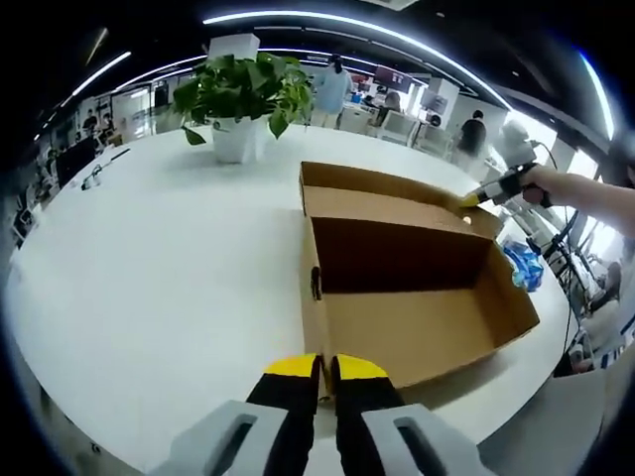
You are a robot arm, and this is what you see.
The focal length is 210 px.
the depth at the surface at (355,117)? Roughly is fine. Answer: 2.46 m
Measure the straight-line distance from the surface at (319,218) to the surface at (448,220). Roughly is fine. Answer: 0.25 m
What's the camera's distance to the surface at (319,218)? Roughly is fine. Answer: 0.19 m
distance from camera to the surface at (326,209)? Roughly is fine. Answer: 0.25 m
